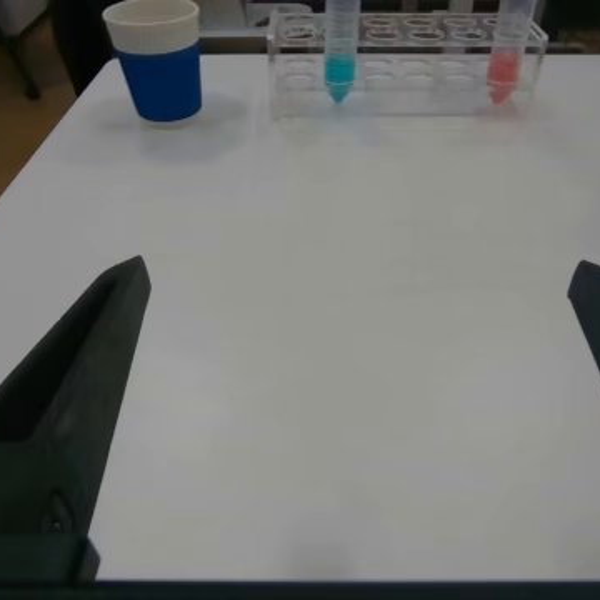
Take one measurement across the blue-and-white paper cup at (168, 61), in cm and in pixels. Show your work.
Real size ≈ 6.4 cm
Opposite edges: (121, 63), (199, 60)
Apparent size = √((199 - 121)² + (63 - 60)²) = 78 px
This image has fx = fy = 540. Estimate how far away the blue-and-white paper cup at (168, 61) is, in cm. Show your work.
Depth = focal length · real size / apparent size = 540 · 6.4 / 78 = 44.3 cm
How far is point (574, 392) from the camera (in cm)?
27.6
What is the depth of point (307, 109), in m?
0.51
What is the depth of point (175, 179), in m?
0.42
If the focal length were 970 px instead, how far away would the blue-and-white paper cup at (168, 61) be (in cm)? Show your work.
Depth = focal length · real size / apparent size = 970 · 6.4 / 78 = 79.6 cm
